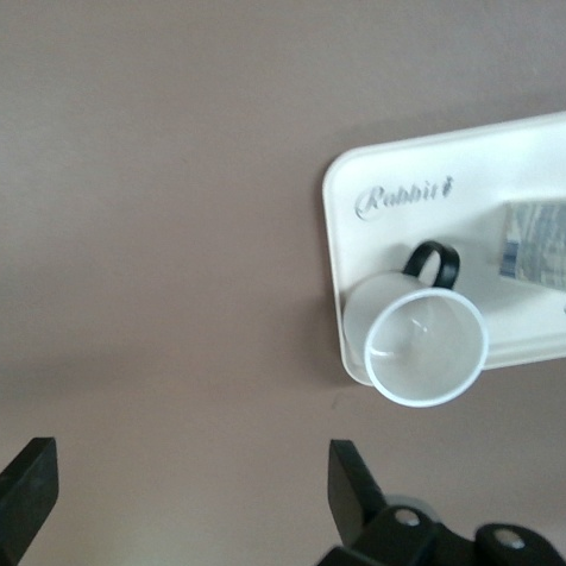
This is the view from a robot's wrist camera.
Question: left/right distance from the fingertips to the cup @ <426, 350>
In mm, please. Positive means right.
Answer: +199

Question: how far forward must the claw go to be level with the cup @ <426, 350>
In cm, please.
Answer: 26

